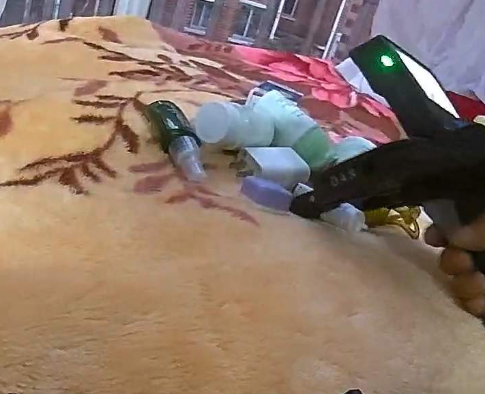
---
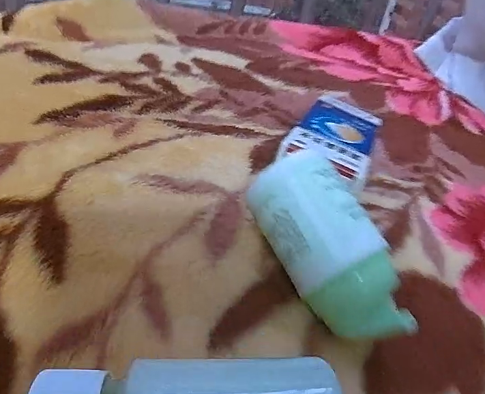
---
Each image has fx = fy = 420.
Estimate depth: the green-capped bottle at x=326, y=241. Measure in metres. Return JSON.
{"result_m": 0.173}

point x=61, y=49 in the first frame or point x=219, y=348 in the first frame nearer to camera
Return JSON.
{"result": "point x=219, y=348 in the first frame"}

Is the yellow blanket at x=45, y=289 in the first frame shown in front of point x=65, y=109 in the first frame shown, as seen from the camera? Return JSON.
{"result": true}

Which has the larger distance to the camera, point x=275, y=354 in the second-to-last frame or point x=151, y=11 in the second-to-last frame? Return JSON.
{"result": "point x=151, y=11 in the second-to-last frame"}

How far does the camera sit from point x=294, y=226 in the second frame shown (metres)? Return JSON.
{"result_m": 0.178}

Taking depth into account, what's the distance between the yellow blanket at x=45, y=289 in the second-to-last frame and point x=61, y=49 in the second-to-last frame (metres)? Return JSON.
{"result_m": 0.451}

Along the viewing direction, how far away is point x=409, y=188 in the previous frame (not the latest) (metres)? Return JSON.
{"result_m": 0.227}

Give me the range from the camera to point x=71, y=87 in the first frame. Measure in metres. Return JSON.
{"result_m": 0.386}

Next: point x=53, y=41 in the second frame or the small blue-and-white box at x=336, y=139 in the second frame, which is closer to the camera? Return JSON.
{"result": "small blue-and-white box at x=336, y=139 in the second frame"}

